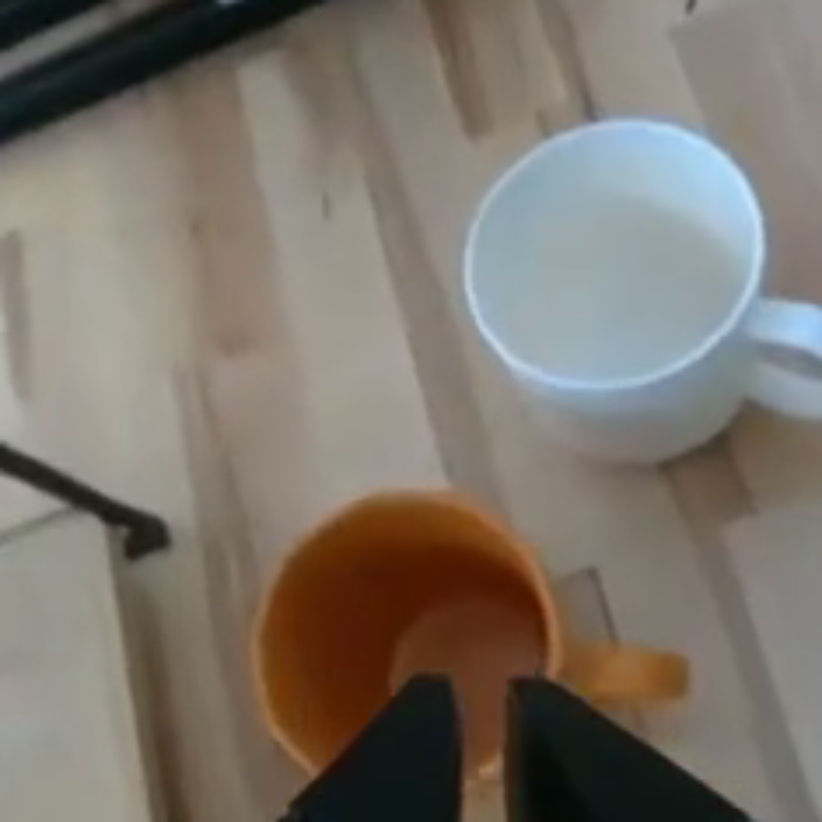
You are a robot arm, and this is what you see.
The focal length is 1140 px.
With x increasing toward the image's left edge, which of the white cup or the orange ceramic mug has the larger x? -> the orange ceramic mug
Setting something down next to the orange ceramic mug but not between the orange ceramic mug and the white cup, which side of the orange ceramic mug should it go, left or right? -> left
